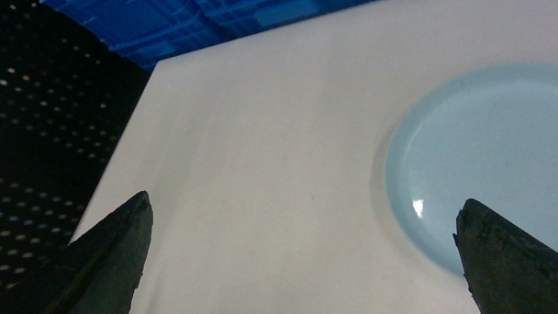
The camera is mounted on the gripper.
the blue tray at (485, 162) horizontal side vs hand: Right.
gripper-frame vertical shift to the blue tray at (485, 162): Down 4.2in.
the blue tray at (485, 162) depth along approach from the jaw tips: 6.8in.
